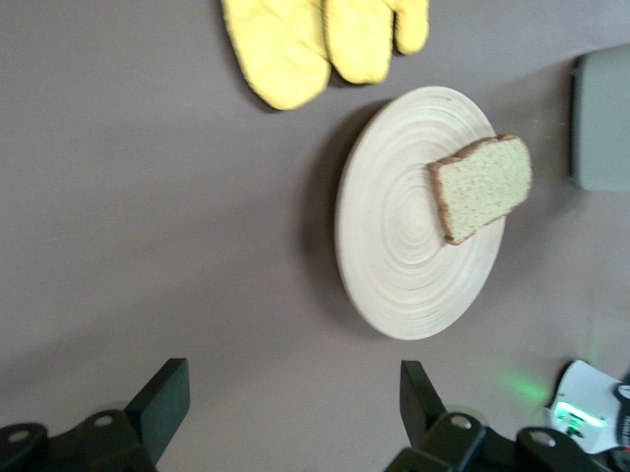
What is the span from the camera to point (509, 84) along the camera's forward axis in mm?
565

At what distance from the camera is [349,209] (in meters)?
0.386

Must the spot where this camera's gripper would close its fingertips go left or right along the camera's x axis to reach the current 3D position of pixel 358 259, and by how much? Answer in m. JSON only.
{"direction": "right", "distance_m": 0.054}

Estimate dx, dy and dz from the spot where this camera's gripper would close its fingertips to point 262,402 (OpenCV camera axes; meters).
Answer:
(-0.049, 0.109, 0.237)

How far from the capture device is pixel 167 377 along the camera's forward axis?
133mm

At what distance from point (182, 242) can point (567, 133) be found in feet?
2.304

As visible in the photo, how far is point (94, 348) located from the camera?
0.302 m

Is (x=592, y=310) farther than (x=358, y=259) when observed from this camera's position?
Yes

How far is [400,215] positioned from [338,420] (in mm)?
261

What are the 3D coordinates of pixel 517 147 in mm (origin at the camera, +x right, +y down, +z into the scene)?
(258, -121, 492)

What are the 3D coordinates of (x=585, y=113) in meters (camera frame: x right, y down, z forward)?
(0.463, -0.220, 0.655)

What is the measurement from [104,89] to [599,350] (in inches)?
45.80

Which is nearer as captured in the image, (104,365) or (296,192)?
(104,365)

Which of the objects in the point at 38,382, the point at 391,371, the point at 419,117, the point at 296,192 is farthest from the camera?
the point at 391,371

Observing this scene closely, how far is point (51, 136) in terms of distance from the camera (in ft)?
0.874

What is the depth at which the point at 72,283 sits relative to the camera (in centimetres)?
28.7

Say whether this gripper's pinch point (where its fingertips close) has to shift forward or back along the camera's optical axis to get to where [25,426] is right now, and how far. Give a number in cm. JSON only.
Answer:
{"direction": "back", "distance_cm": 6.2}

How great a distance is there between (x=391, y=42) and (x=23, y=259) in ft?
1.329

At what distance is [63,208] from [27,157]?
4.0 centimetres

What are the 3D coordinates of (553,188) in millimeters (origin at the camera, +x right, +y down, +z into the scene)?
(430, -95, 691)

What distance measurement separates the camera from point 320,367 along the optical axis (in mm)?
440

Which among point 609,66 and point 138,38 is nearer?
point 138,38

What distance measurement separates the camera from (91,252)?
0.291m

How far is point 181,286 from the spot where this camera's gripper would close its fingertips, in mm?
204

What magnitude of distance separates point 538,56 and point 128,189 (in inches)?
24.93

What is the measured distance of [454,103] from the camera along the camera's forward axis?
1.460ft

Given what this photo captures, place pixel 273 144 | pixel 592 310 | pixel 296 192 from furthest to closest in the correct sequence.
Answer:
1. pixel 592 310
2. pixel 296 192
3. pixel 273 144
